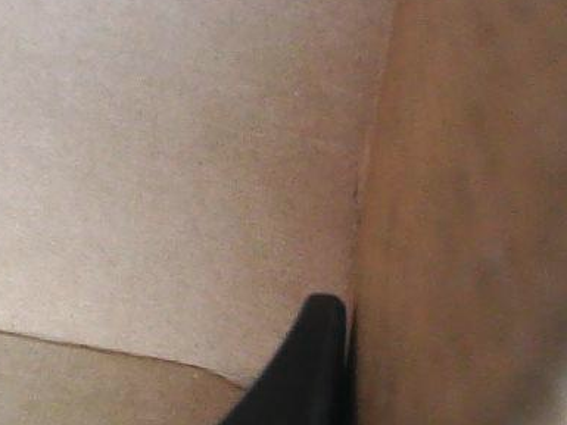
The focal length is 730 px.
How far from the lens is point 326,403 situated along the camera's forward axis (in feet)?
0.287

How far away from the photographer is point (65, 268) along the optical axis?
180 mm

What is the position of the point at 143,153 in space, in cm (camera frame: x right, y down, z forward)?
(-3.1, -1.3, 16.4)

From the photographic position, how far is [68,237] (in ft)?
0.579

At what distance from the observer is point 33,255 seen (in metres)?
0.179

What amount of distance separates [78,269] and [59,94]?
1.68 inches

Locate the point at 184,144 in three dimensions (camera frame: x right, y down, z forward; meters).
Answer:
(-0.022, -0.015, 0.162)

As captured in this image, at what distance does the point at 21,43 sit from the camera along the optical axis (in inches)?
6.27

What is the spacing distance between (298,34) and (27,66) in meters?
0.059

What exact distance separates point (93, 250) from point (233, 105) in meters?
0.050

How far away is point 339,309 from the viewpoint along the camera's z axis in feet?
0.372

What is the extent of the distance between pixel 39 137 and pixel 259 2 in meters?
0.058

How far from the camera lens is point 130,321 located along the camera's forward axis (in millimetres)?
183

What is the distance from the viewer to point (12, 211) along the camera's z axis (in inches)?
6.88

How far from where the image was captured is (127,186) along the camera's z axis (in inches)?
6.63

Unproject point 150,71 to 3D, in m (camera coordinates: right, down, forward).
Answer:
(-0.028, -0.030, 0.157)

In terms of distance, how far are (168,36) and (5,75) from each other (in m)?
0.037
